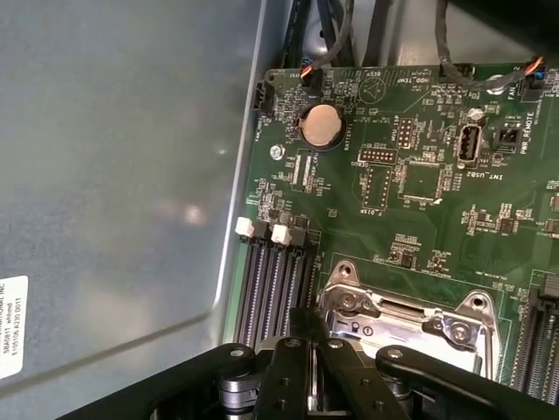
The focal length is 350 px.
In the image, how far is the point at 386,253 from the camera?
0.503 ft

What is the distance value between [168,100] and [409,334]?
13.6 cm

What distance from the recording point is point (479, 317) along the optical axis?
13.5 centimetres

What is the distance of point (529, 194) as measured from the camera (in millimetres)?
130

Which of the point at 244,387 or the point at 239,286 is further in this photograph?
the point at 239,286

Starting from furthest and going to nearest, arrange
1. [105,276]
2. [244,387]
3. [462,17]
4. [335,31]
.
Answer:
[335,31] > [462,17] > [105,276] > [244,387]

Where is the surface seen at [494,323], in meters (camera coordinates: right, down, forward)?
(0.084, 0.042, 0.133)

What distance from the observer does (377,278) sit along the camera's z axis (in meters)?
0.155

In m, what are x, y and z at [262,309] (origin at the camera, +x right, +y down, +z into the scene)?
(-0.009, 0.049, 0.177)

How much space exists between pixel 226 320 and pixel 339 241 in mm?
77

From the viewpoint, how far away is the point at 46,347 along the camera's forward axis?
0.354 feet

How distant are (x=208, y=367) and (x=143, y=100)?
0.308ft

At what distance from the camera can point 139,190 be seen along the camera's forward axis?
130 mm

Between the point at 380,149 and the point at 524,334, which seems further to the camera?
the point at 380,149

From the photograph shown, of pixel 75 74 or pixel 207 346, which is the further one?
pixel 207 346

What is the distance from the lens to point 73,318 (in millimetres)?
115

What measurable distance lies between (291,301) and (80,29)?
5.35 inches

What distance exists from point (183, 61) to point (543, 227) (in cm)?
15.3

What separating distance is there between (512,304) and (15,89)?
178 millimetres

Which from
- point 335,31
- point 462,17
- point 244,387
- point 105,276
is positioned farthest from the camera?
point 335,31

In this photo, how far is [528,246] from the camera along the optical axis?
13.0cm

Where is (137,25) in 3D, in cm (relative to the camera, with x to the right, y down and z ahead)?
(-4.9, -6.4, 11.7)

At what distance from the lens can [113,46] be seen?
11.1cm
